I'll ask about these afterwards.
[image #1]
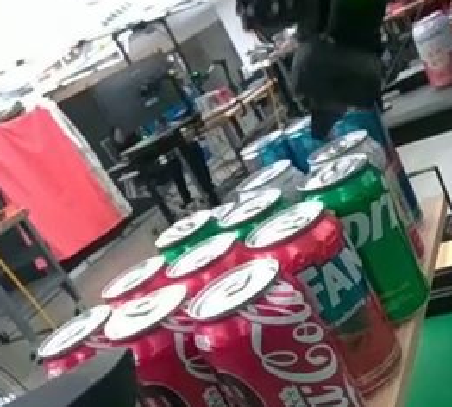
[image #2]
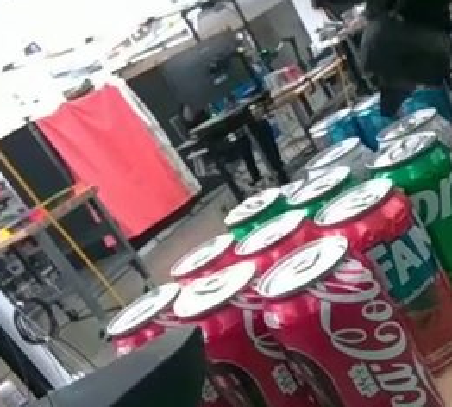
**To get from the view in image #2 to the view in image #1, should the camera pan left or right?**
Right.

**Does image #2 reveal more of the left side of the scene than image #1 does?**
Yes.

